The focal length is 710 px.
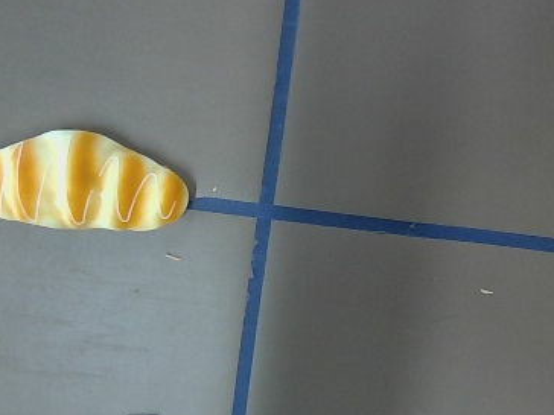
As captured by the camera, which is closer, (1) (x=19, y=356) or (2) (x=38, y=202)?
(2) (x=38, y=202)

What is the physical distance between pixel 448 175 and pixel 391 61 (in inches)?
3.31

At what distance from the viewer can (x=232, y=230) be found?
48.2 cm

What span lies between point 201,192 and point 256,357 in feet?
0.40

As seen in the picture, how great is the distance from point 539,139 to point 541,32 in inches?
2.71

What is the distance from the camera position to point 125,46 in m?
0.47

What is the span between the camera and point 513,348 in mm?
492

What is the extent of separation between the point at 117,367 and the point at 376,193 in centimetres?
21.4

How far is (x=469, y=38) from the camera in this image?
466 mm

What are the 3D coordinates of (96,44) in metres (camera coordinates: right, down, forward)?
(-0.113, -0.102, 0.467)

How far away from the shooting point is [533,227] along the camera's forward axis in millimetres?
481

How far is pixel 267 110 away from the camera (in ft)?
1.55

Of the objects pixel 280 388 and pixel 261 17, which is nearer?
pixel 261 17

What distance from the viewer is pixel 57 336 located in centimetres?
49.2

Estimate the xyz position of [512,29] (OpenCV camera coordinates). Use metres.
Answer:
(0.153, -0.116, 0.465)

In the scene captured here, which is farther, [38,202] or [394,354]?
[394,354]

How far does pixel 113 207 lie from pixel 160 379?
0.13m

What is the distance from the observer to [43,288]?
0.49 meters

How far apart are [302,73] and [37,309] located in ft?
0.78

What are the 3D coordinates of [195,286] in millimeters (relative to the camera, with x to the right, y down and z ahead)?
(-55, 54, 487)

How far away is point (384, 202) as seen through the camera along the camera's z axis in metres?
0.48
